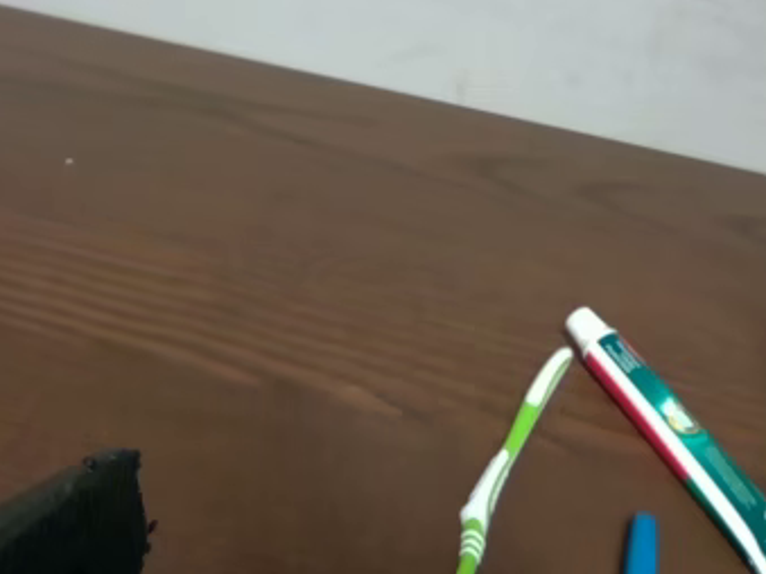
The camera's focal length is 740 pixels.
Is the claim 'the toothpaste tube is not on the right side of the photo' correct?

no

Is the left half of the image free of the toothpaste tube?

yes

